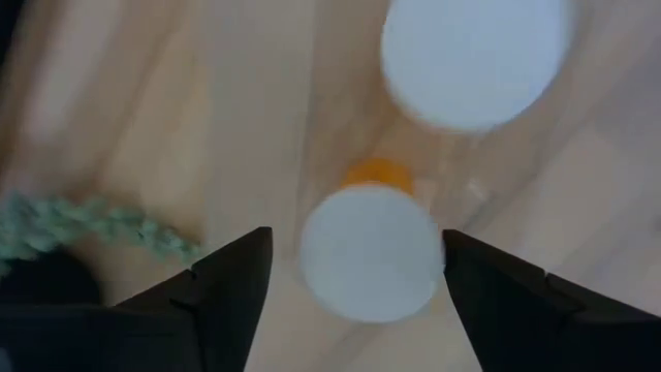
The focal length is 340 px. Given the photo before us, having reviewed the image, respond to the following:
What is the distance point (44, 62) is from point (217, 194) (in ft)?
0.292

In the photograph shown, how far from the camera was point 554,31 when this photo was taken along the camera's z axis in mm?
57

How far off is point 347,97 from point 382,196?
75mm

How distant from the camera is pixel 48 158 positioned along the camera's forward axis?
0.494 feet

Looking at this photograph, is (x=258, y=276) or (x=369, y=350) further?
(x=369, y=350)

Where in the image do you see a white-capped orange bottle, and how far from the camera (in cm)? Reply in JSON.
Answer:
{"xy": [370, 251], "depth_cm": 7.0}

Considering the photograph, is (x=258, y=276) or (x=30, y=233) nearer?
(x=258, y=276)

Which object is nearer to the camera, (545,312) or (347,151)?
(545,312)

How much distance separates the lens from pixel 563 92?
12.6 cm

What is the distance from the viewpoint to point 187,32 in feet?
0.427

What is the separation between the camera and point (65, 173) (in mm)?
152

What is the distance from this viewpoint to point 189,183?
14.9cm

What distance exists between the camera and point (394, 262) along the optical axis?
0.070 meters

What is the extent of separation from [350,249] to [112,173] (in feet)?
0.435

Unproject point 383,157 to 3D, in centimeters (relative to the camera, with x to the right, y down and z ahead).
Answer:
(2.1, -1.3, 13.9)

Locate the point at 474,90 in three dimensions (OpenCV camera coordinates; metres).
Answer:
(0.027, -0.018, 0.062)

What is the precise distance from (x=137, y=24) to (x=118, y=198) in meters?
0.077

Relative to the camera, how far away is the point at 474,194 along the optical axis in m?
0.141
